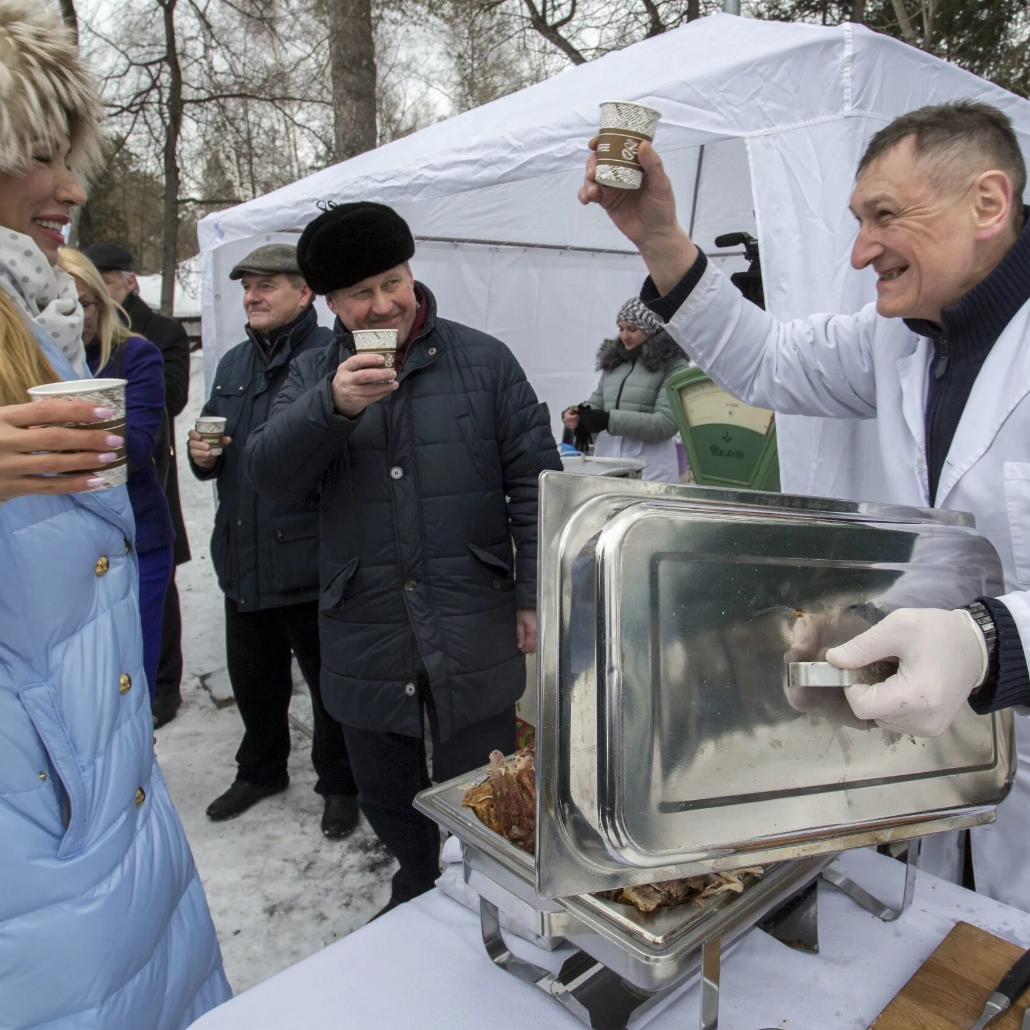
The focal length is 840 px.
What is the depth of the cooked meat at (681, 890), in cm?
113.9
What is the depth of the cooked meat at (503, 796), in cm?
133.0
